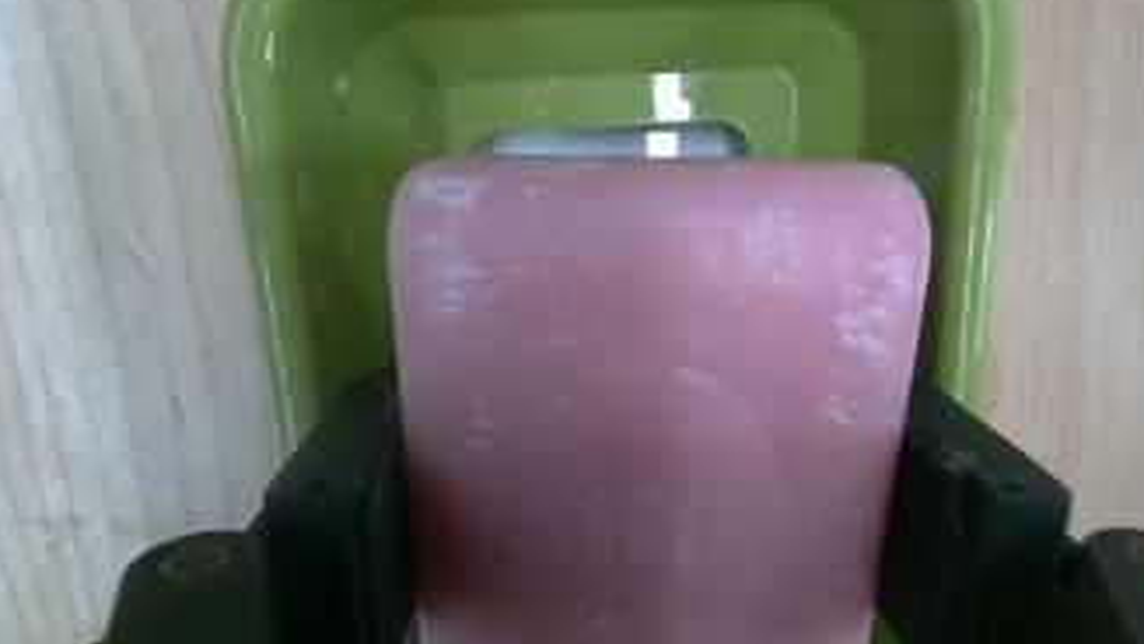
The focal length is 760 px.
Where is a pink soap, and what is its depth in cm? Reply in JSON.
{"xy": [659, 309], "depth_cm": 6.3}
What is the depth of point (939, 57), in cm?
9.2
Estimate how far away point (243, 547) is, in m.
0.063
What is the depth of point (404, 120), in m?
0.106
